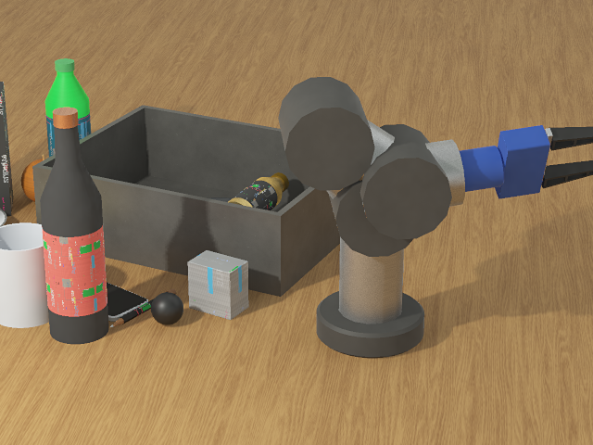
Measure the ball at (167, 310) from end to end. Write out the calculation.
Real size ≈ 4.2 cm
Endpoints: (167, 292), (167, 324)
Size in pixels = 324 - 292 = 32 px
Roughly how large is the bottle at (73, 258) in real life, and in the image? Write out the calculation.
Real size ≈ 30.6 cm
Endpoints: (65, 107), (79, 343)
Size in pixels = sqrt((79 - 65)^2 + (343 - 107)^2) = 236 px
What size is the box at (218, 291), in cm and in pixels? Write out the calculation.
Real size ≈ 8.2 cm
Endpoints: (218, 253), (218, 315)
Size in pixels = 315 - 253 = 62 px
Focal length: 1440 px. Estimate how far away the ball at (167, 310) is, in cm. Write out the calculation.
Distance from the camera = focal length * real size / size in pixels = 1440 * 4.2 / 32 = 189.0 cm
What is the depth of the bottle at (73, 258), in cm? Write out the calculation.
Distance from the camera = focal length * real size / size in pixels = 1440 * 30.6 / 236 = 186.7 cm
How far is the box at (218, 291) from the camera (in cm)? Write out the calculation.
Distance from the camera = focal length * real size / size in pixels = 1440 * 8.2 / 62 = 190.5 cm
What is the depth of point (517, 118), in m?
2.621
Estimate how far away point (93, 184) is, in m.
1.786
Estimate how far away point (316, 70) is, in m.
2.873
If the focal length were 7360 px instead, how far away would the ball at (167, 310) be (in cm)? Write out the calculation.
Distance from the camera = focal length * real size / size in pixels = 7360 * 4.2 / 32 = 966.0 cm
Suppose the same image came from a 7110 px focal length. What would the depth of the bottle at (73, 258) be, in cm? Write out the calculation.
Distance from the camera = focal length * real size / size in pixels = 7110 * 30.6 / 236 = 921.9 cm
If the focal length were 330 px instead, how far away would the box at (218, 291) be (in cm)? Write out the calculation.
Distance from the camera = focal length * real size / size in pixels = 330 * 8.2 / 62 = 43.6 cm
